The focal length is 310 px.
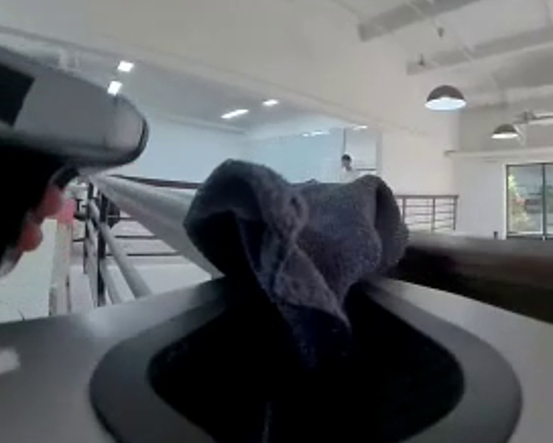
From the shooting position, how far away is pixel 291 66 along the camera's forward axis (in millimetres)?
3632

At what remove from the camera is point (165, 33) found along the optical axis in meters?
2.731

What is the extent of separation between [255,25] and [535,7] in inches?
148.62

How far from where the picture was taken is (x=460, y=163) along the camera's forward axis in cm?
643.2

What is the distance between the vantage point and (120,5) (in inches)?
95.07

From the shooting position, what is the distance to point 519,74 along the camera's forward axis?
4138 mm

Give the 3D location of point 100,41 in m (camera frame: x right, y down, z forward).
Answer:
(-1.753, -1.596, 2.431)

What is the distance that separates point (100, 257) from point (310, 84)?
339.9 centimetres

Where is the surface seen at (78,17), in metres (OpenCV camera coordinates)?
(-1.964, -1.772, 2.252)

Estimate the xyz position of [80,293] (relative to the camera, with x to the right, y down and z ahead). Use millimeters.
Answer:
(-1439, 590, 2191)

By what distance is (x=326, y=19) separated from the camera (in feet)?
12.353

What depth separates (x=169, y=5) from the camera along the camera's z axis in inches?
104.95

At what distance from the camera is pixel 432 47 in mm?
4032

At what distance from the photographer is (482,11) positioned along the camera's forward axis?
285.0cm
